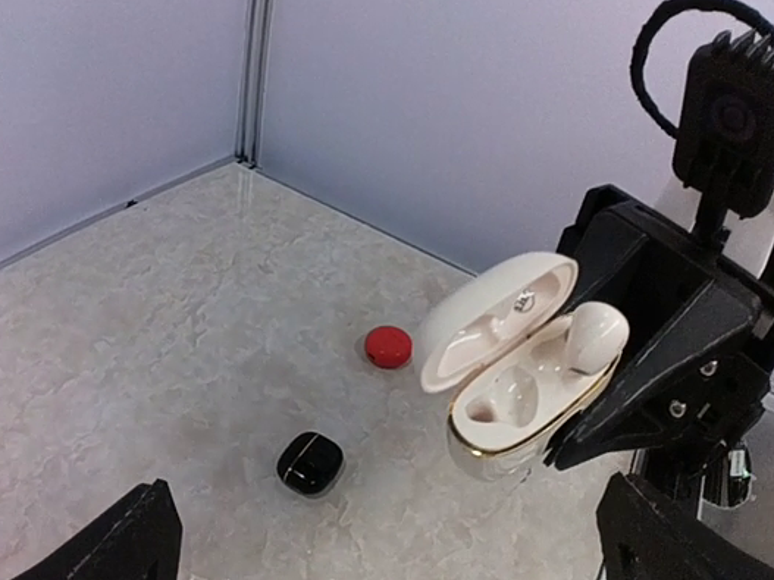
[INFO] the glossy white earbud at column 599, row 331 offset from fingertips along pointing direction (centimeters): 3.7
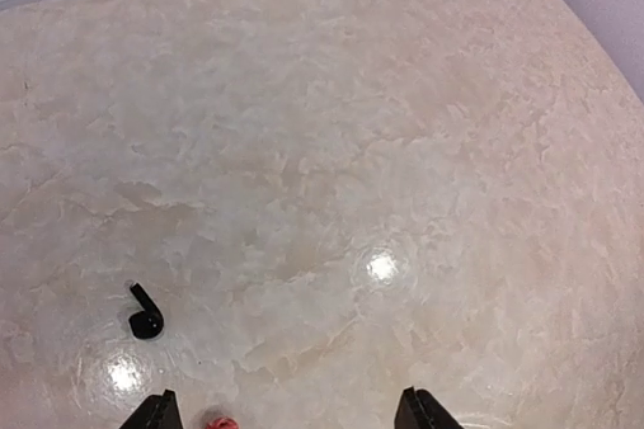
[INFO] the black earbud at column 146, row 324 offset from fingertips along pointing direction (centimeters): 10.5
